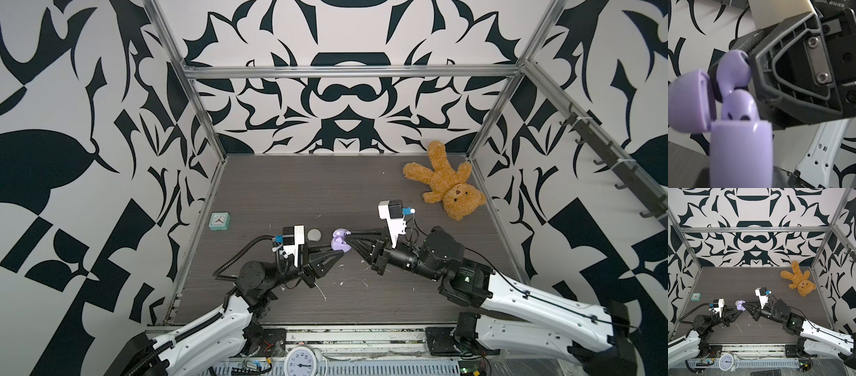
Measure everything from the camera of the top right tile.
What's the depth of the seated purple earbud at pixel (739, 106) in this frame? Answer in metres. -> 0.075 metres
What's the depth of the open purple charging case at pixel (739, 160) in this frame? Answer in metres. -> 0.071 metres
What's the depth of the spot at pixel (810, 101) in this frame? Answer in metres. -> 0.135 metres
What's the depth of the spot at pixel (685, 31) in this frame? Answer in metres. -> 0.734 metres
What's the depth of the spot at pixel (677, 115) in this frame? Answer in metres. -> 0.077 metres
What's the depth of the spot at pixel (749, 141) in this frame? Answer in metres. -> 0.072 metres
